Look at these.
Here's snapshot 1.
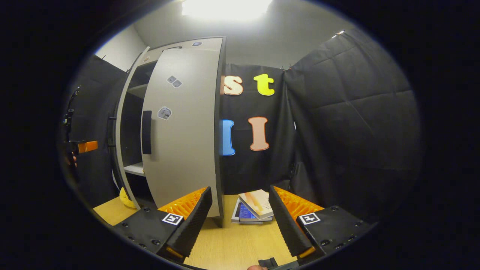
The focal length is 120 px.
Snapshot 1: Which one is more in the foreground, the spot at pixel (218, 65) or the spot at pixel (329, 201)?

The spot at pixel (218, 65)

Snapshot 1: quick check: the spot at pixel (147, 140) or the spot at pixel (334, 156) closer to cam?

The spot at pixel (147, 140)

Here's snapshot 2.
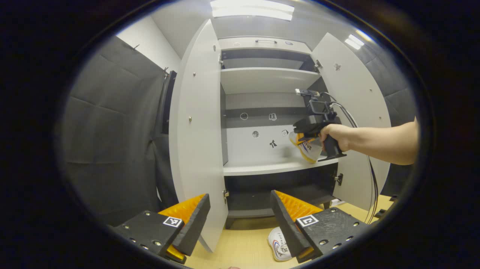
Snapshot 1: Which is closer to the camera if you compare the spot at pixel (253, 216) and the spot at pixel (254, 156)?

The spot at pixel (253, 216)

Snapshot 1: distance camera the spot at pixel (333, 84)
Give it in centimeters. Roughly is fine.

About 49 cm

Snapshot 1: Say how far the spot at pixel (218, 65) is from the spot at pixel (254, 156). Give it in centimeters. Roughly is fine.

About 84 cm

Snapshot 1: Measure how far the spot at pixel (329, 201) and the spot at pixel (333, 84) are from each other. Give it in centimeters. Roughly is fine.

About 86 cm

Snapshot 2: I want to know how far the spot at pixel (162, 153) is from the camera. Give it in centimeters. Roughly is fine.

About 72 cm

